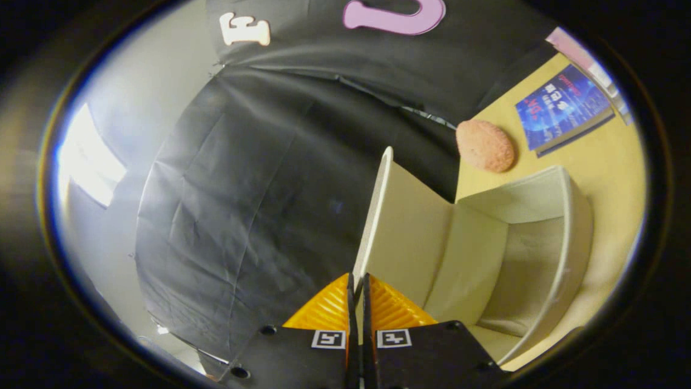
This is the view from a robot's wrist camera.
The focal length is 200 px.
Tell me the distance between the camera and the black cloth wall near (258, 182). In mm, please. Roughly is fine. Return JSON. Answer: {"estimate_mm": 659}
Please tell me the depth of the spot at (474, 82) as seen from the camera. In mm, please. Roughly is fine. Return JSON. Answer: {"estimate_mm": 480}
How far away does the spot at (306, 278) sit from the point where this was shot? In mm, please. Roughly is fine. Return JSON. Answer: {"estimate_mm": 592}
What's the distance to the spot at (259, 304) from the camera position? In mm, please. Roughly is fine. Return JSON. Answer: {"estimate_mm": 559}
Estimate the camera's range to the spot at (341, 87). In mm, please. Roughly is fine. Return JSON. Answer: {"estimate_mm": 738}
